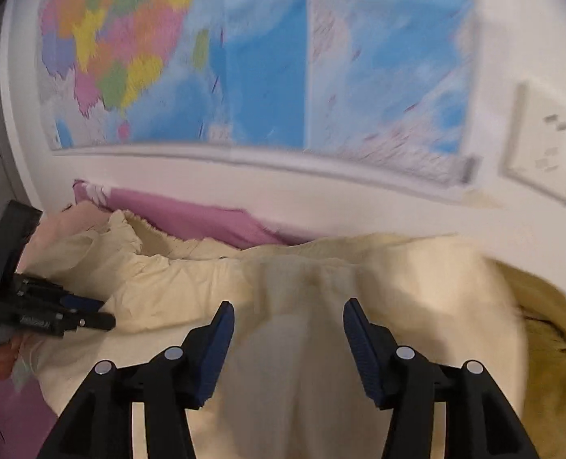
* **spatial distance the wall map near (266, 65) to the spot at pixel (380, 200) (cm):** 16.4
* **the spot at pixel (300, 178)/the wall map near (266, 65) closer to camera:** wall map near (266, 65)
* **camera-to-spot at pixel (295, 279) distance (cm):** 19.6
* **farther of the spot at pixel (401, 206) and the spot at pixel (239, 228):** spot at pixel (239, 228)
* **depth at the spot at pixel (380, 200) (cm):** 22.6
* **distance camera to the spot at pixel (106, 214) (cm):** 36.2
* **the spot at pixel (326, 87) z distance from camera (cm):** 18.0
